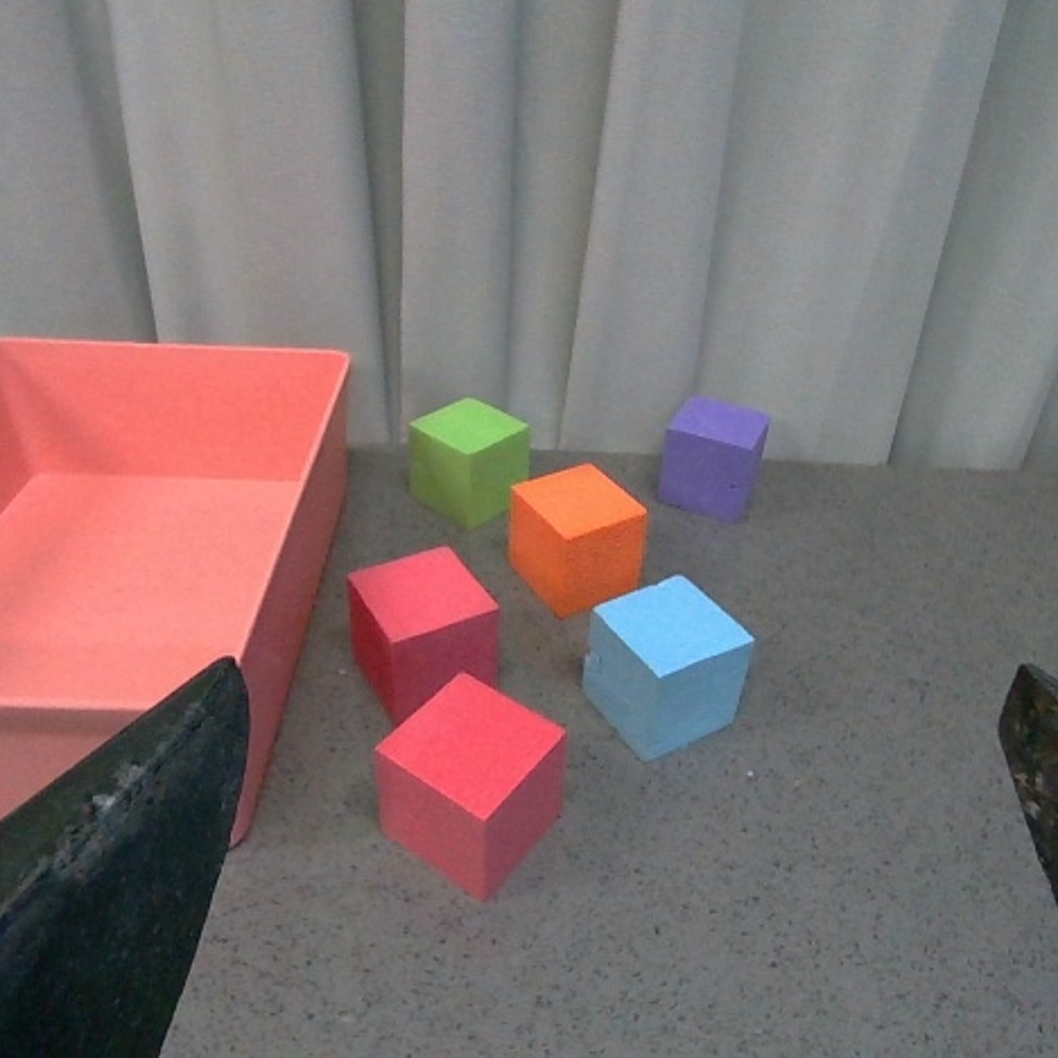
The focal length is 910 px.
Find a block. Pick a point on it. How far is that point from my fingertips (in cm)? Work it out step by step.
Where the fingertips would meet: pixel (625, 692), depth ≈ 10.2 cm
Block: pixel (473, 769), depth ≈ 37.2 cm
Forward = object depth - fingertip depth = 37.2 - 10.2 = 27.0 cm
Right of the fingertips ≈ -3.5 cm
Down from the fingertips ≈ 8.1 cm
Distance = sqrt(forward^2 + right^2 + down^2) = sqrt(27.0^2 + (-3.5)^2 + 8.1^2) = 28.4 cm
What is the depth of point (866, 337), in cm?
66.8
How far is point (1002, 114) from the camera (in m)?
0.605
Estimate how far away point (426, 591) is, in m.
0.467
